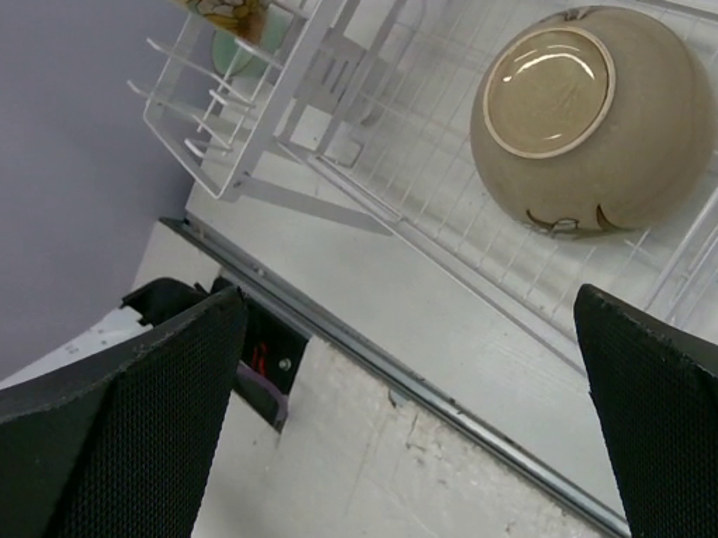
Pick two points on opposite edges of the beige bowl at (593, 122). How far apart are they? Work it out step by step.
True size ≈ 15.5 cm
Opposite edges: (593, 7), (593, 229)
Apparent size = 229 - 7 = 222 px
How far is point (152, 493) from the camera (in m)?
0.096
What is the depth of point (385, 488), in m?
0.534
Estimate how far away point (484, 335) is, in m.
0.510
